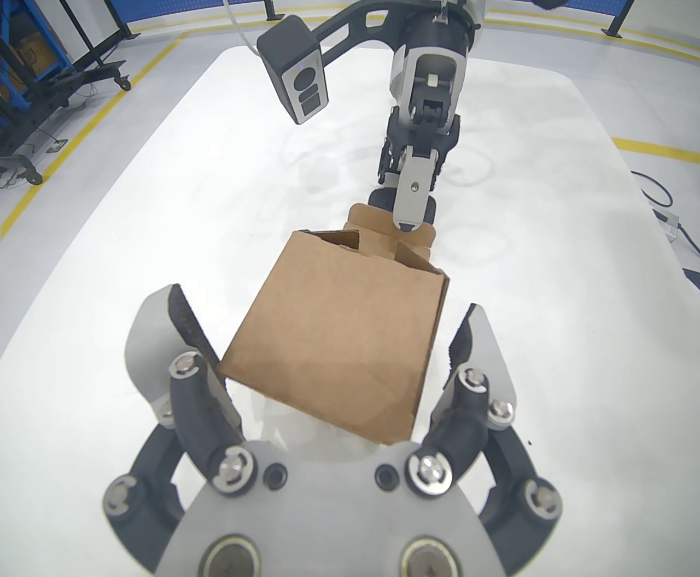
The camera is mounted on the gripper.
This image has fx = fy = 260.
[INFO] point <88, 81>–point <423, 133> distance (mm): 2759
[INFO] camera distance difference point <518, 94> vs point <423, 133> (mm): 186
[INFO] depth of point <97, 404> (mm): 175
[INFO] depth to point <427, 222> (mm): 215
[INFO] point <250, 216> depth (mm): 255
[INFO] distance from camera to point <112, 112> (mm): 1617
[INFO] point <88, 81> depth (mm): 1672
[INFO] true distance point <518, 94> to point <97, 404> (mm): 600
